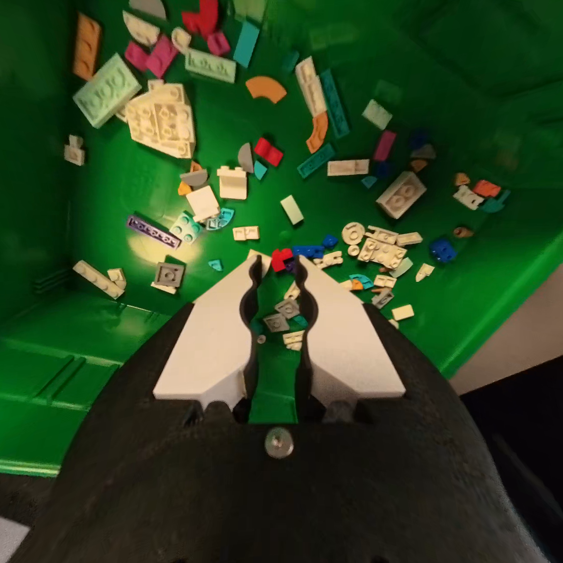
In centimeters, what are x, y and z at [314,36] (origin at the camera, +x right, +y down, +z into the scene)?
(1.5, -11.4, 11.0)

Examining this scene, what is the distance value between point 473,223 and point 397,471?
0.626 feet

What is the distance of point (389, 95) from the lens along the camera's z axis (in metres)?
0.127

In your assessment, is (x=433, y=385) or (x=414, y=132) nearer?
(x=433, y=385)

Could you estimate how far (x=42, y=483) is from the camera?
1529mm

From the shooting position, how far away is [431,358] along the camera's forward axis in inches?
7.24

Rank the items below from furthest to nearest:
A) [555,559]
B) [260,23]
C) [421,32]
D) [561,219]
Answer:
[555,559] > [561,219] > [260,23] > [421,32]

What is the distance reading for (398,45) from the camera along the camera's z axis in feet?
0.320

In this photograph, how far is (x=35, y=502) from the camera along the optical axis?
1.570 meters

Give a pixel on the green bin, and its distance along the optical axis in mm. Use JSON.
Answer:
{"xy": [456, 320], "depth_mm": 173}

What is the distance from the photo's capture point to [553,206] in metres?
0.140

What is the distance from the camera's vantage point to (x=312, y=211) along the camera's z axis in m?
0.158

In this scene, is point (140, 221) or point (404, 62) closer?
point (404, 62)

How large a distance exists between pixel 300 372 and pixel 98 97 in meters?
0.205

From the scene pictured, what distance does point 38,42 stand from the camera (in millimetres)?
98

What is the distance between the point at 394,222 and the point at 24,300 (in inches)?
9.36

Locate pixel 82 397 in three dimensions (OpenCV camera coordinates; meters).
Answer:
(-0.099, 0.058, 0.118)

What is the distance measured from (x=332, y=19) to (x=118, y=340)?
7.86 inches
